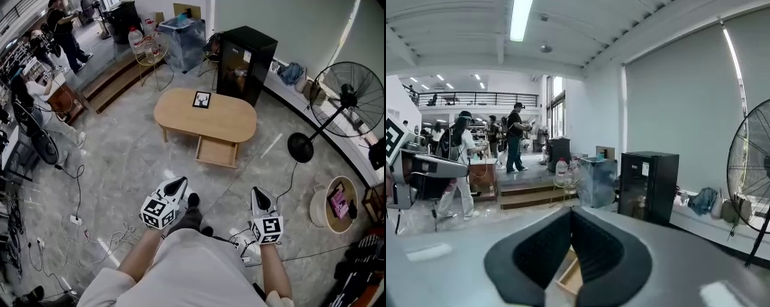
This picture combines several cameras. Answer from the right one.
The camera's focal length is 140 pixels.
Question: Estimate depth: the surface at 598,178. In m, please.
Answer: The camera is 2.215 m from the surface at 598,178.

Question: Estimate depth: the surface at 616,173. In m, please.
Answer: The camera is 2.394 m from the surface at 616,173.

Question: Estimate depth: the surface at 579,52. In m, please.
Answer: The camera is 2.325 m from the surface at 579,52.

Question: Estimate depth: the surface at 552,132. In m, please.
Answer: The camera is 5.692 m from the surface at 552,132.

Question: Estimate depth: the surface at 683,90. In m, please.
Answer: The camera is 1.416 m from the surface at 683,90.

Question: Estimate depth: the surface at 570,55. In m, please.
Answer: The camera is 2.409 m from the surface at 570,55.

